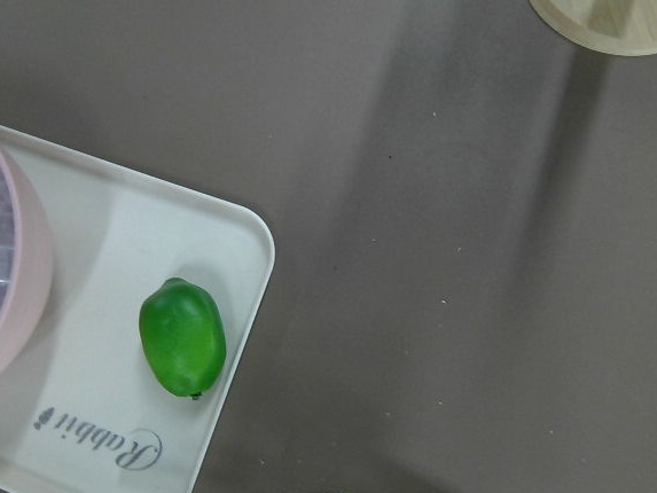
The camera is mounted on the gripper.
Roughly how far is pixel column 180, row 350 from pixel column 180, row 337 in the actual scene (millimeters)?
~7 mm.
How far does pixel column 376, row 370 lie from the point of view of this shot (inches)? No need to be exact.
~14 in.
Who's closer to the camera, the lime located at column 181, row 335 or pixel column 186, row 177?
The lime located at column 181, row 335.
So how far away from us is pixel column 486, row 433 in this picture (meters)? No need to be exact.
~0.34 m.
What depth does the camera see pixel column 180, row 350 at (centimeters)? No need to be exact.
~31 cm.
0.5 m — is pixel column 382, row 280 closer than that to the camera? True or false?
True.
